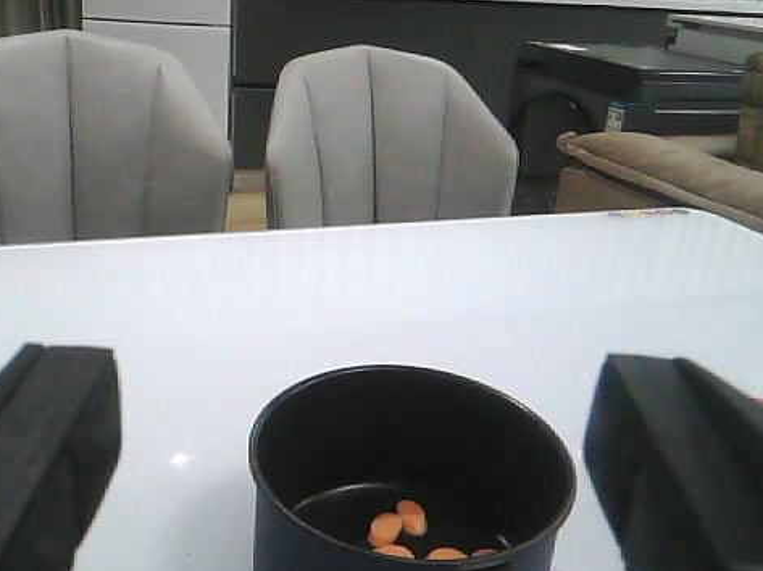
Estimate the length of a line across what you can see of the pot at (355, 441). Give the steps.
Physical size: about 15.7 cm
Edge pixels: (257, 504), (571, 504)
Size in pixels = 571 - 257 = 314 px
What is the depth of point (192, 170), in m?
1.29
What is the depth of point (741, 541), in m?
0.08
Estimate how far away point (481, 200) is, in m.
1.47
